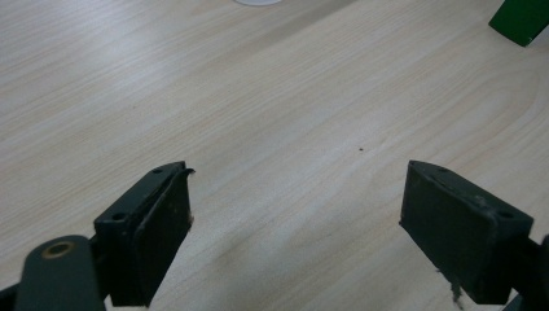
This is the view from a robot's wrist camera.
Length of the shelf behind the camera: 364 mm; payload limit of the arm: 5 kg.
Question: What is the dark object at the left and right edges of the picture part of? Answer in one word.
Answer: Gripper

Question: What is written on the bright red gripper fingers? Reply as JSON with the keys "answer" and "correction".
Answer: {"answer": null, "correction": "The gripper fingers are black, not bright red, and no writing can be seen on them."}

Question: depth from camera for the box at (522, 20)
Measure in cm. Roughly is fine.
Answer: about 18 centimetres

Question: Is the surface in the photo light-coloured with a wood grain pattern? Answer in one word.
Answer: Yes

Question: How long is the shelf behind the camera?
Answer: The shelf behind the camera is 364 mm long.

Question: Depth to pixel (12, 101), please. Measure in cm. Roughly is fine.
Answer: about 17 centimetres

